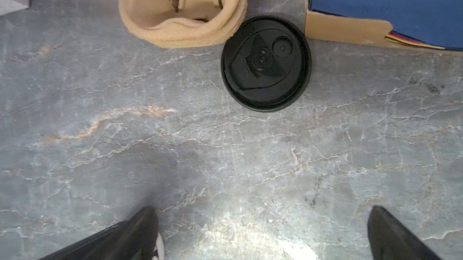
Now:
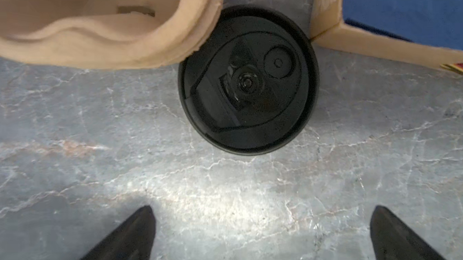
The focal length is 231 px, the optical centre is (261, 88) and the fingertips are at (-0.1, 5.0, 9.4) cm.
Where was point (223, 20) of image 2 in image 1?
[248, 23]
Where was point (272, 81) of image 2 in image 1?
[278, 59]
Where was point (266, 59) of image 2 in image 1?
[274, 45]
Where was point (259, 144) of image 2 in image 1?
[270, 98]
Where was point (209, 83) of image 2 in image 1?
[239, 61]
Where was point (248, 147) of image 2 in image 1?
[264, 103]
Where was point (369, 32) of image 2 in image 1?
[323, 14]
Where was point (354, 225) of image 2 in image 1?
[345, 168]
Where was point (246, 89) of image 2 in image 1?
[261, 63]
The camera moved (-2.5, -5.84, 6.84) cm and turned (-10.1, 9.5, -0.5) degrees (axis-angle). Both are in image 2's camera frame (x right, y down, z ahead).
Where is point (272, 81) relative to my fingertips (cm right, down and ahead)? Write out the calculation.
Match in image 1: (278, 59)
Lens distortion: small
Corrected for the turn = (278, 59) rotated by (10.1, -9.5, 0.5) degrees = (240, 16)
Parallax in y = 16 - 81 = -65 px
Pixels from centre = 16 - 88 = -72 px
Depth = (focal length · move down - pixels from centre · move ahead) / parallax = (231 · (-5.84) - (-72) · 6.84) / (-65) = (-1349.04 - (-492.48)) / (-65) = -856.56 / (-65) = 13.2 cm
Right of the camera = (x - centre x) · depth / focal length = (272 - 261) · 13.2 / 231 = 0.6 cm
Down from the camera = (y - centre y) · depth / focal length = (81 - 88) · 13.2 / 231 = -0.4 cm
Offset = (right, down, depth) - fingertips = (0.6, -0.4, 13.2) - (-0.1, 5.0, 9.4) = (0.7, -5.4, 3.8) cm
Between the fingers? no
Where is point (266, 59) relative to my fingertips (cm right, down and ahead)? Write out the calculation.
Match in image 1: (274, 45)
Lens distortion: small
Corrected for the turn = (274, 45) rotated by (10.1, -9.5, 0.5) degrees = (236, 1)
Parallax in y = 1 - 59 = -58 px
Pixels from centre = 1 - 88 = -87 px
Depth = (focal length · move down - pixels from centre · move ahead) / parallax = (231 · (-5.84) - (-87) · 6.84) / (-58) = (-1349.04 - (-595.08)) / (-58) = -753.96 / (-58) = 13.0 cm
Right of the camera = (x - centre x) · depth / focal length = (266 - 261) · 13.0 / 231 = 0.3 cm
Down from the camera = (y - centre y) · depth / focal length = (59 - 88) · 13.0 / 231 = -1.6 cm
Offset = (right, down, depth) - fingertips = (0.3, -1.6, 13.0) - (-0.1, 5.0, 9.4) = (0.4, -6.6, 3.6) cm
Between the fingers? no
